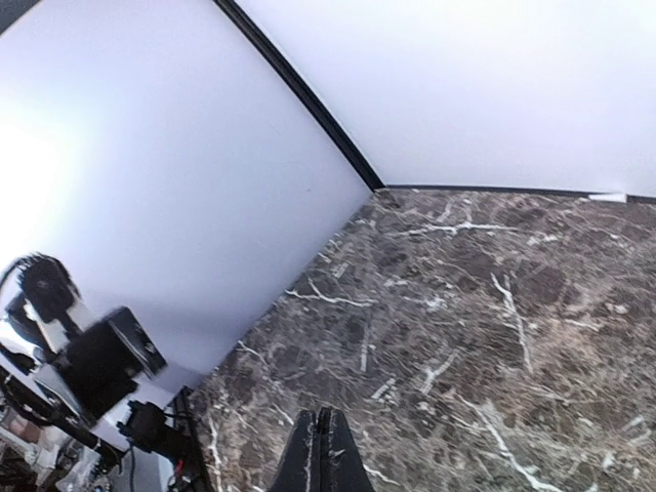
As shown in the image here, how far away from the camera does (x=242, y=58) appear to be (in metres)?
0.745

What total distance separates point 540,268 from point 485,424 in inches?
8.47

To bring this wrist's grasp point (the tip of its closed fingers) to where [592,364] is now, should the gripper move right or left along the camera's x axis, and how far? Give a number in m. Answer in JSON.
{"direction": "right", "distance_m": 0.277}

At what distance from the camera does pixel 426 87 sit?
0.544 metres

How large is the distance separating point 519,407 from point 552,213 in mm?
294

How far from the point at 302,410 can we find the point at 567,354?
375 mm

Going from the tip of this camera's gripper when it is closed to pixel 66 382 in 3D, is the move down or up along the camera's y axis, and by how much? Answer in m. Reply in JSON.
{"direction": "down", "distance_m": 0.050}

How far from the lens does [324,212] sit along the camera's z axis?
2.934 ft

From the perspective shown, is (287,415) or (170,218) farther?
(170,218)

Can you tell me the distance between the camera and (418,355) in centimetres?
43.9

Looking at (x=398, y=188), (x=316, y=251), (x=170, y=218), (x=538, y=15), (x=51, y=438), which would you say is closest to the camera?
(x=538, y=15)

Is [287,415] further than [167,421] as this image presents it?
No

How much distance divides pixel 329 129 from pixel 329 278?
37.9 centimetres

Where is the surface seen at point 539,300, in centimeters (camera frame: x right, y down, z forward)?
(27.0, 6.5, 36.6)

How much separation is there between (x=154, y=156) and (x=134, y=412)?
52.2cm

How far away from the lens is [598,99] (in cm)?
32.0

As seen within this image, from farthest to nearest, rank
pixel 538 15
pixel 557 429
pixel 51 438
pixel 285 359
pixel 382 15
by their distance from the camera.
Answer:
pixel 51 438, pixel 285 359, pixel 382 15, pixel 538 15, pixel 557 429

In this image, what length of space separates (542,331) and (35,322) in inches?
21.27

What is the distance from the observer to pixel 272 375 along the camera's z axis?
0.609 meters

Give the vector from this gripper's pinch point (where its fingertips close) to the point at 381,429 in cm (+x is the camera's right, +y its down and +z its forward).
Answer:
(7.8, 17.2, 29.3)

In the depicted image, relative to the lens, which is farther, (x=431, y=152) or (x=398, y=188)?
(x=398, y=188)

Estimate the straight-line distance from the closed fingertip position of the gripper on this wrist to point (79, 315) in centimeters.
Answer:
26.1

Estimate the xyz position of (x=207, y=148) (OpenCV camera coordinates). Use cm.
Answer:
(-24.8, -22.2, 74.3)

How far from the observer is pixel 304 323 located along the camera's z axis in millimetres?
666

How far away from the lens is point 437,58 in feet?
1.566

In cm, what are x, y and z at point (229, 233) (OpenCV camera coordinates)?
(-20.5, -3.2, 79.1)

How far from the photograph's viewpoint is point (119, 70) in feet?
2.040
